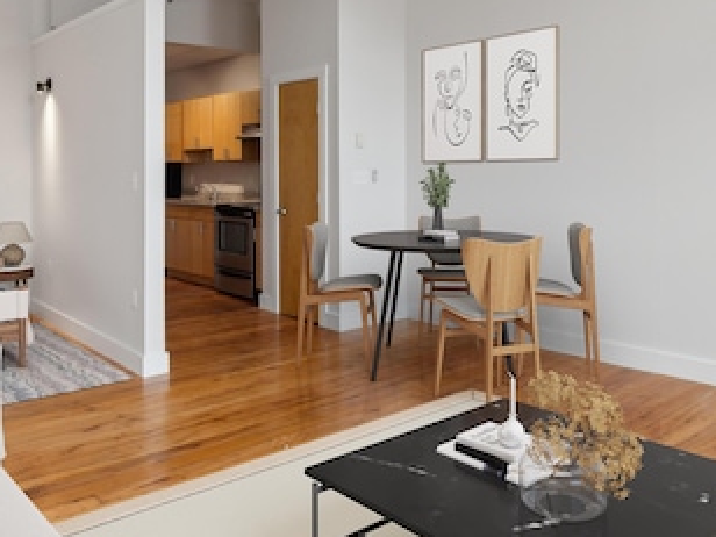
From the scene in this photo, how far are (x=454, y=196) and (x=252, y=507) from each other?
3384 millimetres

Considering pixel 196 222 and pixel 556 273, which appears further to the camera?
pixel 196 222

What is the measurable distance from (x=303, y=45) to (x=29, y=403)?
3.39 metres

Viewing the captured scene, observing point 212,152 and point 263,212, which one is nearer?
point 263,212

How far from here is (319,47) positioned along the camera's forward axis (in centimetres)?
569

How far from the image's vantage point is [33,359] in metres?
4.99

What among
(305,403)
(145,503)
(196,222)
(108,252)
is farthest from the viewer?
(196,222)

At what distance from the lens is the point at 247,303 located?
7.04m

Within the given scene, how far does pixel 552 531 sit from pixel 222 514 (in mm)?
1353

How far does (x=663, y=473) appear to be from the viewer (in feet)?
7.26

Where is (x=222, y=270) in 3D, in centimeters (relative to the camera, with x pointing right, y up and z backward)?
(-140, 0, -760)

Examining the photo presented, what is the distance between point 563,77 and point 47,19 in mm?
4457

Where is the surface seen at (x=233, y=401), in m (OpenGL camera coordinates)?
(-0.68, -0.70, -4.09)

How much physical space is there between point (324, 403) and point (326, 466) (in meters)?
1.77

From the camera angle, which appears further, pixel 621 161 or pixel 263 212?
pixel 263 212

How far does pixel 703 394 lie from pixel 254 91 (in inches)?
213

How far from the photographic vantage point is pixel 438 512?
6.56 ft

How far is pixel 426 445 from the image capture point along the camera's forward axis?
2419 mm

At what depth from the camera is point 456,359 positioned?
4903 mm

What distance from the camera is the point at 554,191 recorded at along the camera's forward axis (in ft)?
16.5

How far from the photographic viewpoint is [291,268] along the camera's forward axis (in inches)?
248

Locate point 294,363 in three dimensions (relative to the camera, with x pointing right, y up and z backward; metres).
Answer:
(-0.41, -0.60, -4.82)

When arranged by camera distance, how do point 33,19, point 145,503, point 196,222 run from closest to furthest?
point 145,503 < point 33,19 < point 196,222
